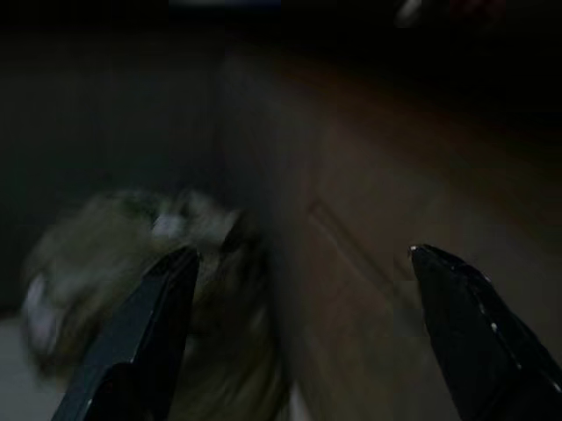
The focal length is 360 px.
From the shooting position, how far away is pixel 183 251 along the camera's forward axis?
0.339 ft

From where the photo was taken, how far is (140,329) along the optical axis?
0.072 meters

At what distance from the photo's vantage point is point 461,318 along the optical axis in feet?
0.275

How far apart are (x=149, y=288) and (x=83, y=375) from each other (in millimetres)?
23

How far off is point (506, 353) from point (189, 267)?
2.97 inches

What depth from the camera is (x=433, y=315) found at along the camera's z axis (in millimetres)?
99

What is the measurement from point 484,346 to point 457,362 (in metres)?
0.012

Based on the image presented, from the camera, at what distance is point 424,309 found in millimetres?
104

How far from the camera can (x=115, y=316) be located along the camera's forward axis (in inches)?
3.06

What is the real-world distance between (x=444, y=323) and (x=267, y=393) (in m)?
0.795

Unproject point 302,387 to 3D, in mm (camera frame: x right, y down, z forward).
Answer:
(34, 358, 721)

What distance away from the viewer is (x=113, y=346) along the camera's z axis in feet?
0.229

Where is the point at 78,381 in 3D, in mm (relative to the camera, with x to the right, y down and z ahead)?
(-37, 31, 64)

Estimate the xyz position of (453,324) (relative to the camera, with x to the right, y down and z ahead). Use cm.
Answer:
(4.1, 2.8, 8.7)

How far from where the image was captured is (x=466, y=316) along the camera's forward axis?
0.082 metres

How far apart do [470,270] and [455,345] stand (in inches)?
0.73

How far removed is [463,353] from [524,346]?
1.6 cm

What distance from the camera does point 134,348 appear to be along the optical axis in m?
0.069
